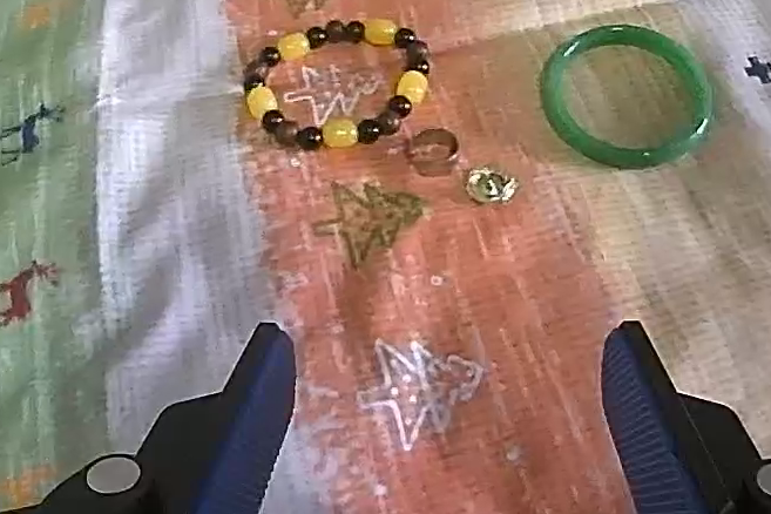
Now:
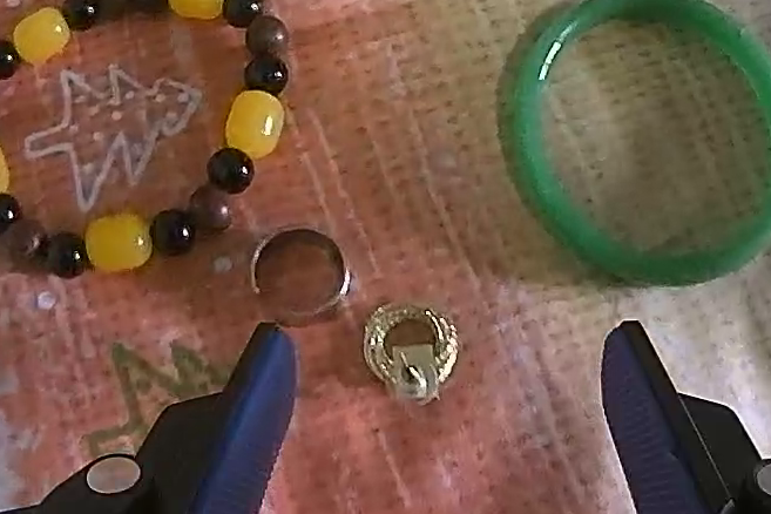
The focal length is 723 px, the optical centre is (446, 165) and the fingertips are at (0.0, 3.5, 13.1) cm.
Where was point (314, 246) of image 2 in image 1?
[442, 137]
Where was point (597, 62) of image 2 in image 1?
[594, 64]
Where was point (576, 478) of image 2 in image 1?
[581, 251]
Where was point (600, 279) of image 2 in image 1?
[594, 163]
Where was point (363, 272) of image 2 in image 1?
[466, 153]
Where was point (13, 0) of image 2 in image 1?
[272, 32]
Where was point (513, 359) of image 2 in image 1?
[545, 193]
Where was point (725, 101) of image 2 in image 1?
[667, 82]
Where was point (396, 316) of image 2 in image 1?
[482, 172]
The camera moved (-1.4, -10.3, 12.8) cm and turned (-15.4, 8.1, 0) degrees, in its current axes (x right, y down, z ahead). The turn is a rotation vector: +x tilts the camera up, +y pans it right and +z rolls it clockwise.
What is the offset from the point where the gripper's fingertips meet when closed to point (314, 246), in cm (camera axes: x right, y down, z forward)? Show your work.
Match in image 1: (442, 137)
Lens distortion: small
Corrected for the turn = (442, 137) rotated by (15.4, -8.1, 0) degrees = (336, -66)
Shift in y = -66 - 246 = -312 px
Pixels from centre = -66 - 165 = -231 px
Depth = (focal length * move down - pixels from centre * move ahead) / shift = (723 * (-10.3) - (-231) * 12.8) / (-312) = (-7446.9 - (-2956.8)) / (-312) = -4490.1 / (-312) = 14.4 cm
Right of the camera = (x - centre x) * depth / focal length = (314 - 446) * 14.4 / 723 = -2.6 cm
Down from the camera = (y - centre y) * depth / focal length = (246 - 165) * 14.4 / 723 = 1.6 cm
Offset = (right, down, depth) - fingertips = (-2.6, 1.6, 14.4) - (0.0, 3.5, 13.1) = (-2.6, -1.9, 1.3) cm
Would closing now pinch that exact spot? no
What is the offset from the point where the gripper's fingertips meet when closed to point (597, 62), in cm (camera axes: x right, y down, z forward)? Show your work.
Match in image 1: (594, 64)
Lens distortion: small
Corrected for the turn = (594, 64) rotated by (15.4, -8.1, 0) degrees = (497, -143)
Shift in y = -143 - 62 = -205 px
Pixels from centre = -143 - 165 = -308 px
Depth = (focal length * move down - pixels from centre * move ahead) / shift = (723 * (-10.3) - (-308) * 12.8) / (-205) = (-7446.9 - (-3942.4)) / (-205) = -3504.5 / (-205) = 17.1 cm
Right of the camera = (x - centre x) * depth / focal length = (597 - 446) * 17.1 / 723 = 3.6 cm
Down from the camera = (y - centre y) * depth / focal length = (62 - 165) * 17.1 / 723 = -2.4 cm
Offset = (right, down, depth) - fingertips = (3.6, -2.4, 17.1) - (0.0, 3.5, 13.1) = (3.6, -5.9, 4.0) cm
Would closing now pinch that exact spot? no
